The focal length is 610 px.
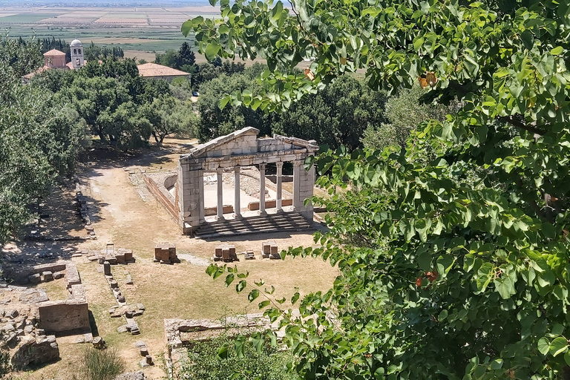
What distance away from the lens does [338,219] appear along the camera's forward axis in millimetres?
11797

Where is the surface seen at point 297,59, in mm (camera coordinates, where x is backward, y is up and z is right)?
(-7352, 1585, 148)

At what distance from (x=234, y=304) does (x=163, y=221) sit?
12954mm

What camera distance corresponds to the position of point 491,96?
22.5ft

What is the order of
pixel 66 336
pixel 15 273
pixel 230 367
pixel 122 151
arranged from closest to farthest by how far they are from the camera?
pixel 230 367, pixel 66 336, pixel 15 273, pixel 122 151

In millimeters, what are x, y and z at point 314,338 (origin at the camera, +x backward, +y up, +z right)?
(-7934, -1943, 383)

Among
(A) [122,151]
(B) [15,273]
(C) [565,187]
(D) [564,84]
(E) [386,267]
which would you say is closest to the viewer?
(D) [564,84]

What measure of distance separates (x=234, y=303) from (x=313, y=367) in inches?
650

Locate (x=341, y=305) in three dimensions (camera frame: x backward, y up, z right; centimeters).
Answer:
(-905, -172, 85)

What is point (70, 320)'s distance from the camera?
20.9 m

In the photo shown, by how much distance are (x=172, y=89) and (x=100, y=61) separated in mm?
9328

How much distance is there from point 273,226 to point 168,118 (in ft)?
86.7

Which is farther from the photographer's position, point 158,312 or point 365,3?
point 158,312

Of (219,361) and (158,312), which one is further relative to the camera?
(158,312)

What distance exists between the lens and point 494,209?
618cm

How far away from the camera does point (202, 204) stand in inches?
1320

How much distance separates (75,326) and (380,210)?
47.7 ft

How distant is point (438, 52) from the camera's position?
7.48m

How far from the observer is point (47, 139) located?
3566 centimetres

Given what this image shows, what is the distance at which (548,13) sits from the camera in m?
7.29

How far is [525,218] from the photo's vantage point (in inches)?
246

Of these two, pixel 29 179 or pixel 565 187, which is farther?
pixel 29 179

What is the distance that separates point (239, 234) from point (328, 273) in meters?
7.39
